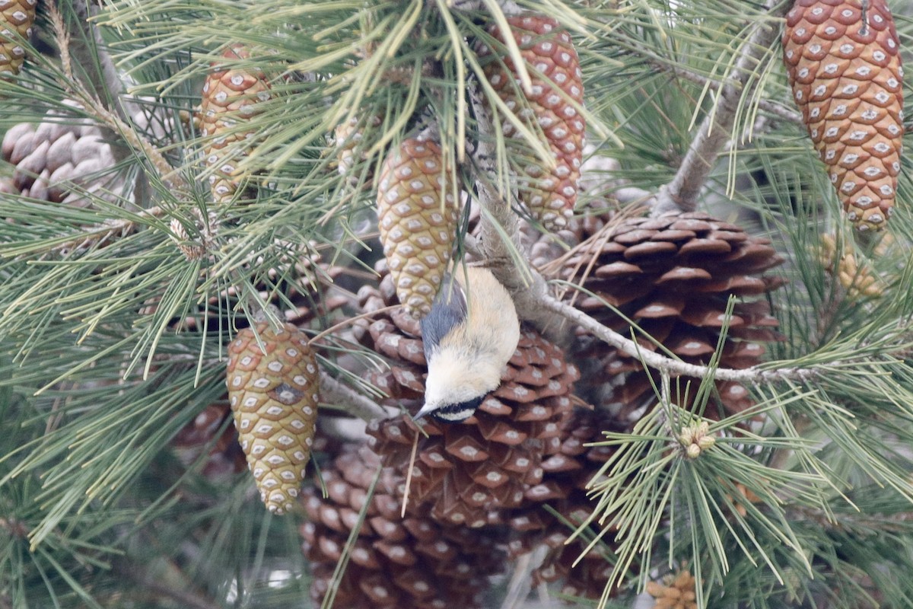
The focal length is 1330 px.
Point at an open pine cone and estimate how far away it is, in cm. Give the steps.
Position in the image: (675, 300)
Edge pixels: (578, 307), (780, 283)
Size in the image = √((780 - 578)² + (307 - 283)²) = 203 px
Real size ≈ 10.5 cm
Depth = focal length × real size / size in the image = 1330 × 10.5 / 203 = 68.8 cm
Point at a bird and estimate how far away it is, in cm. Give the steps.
Position in the image: (466, 342)
Edge pixels: (447, 421), (484, 269)
Size in the image = √((484 - 447)² + (421 - 269)²) = 156 px
Real size ≈ 7.8 cm
Depth = focal length × real size / size in the image = 1330 × 7.8 / 156 = 66.5 cm
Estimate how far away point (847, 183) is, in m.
0.555
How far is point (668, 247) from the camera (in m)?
0.677
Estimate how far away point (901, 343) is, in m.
0.590
